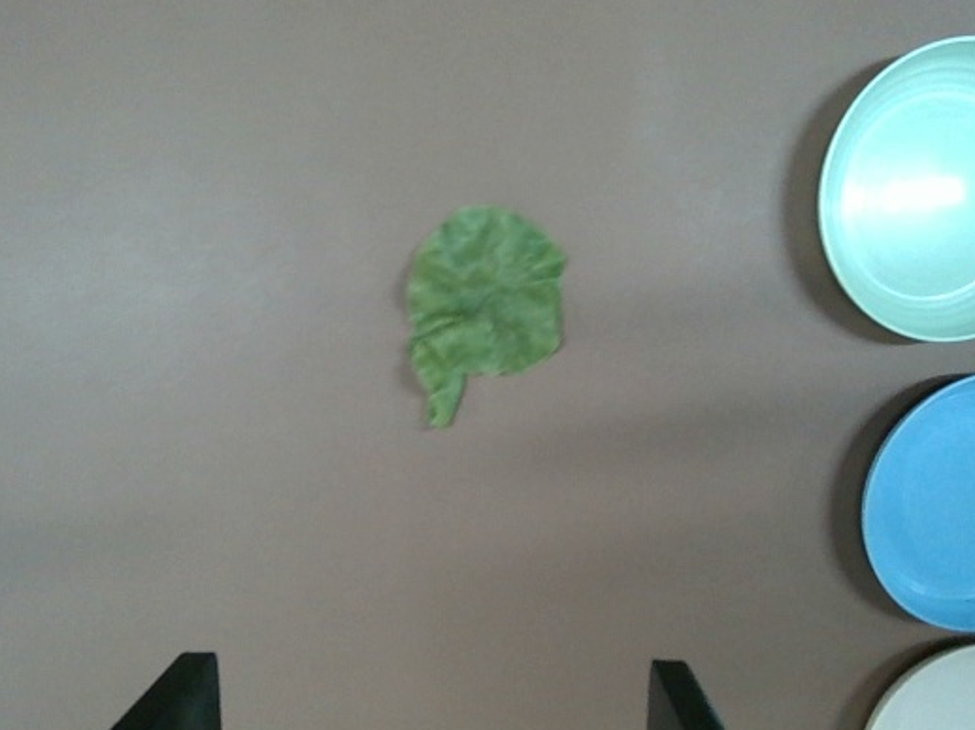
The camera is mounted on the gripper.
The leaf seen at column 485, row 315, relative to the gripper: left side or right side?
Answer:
right
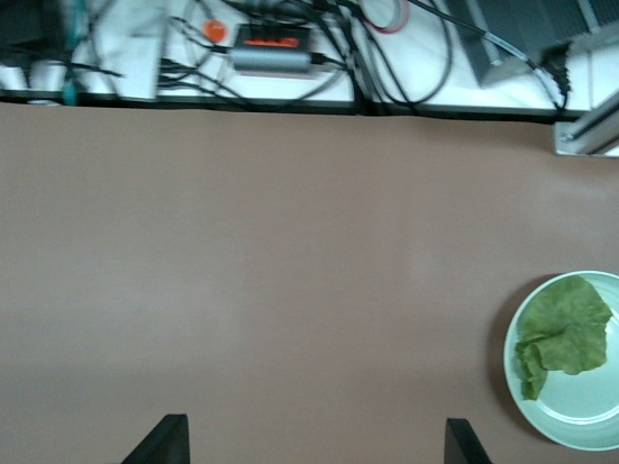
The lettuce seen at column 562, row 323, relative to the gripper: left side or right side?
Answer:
right
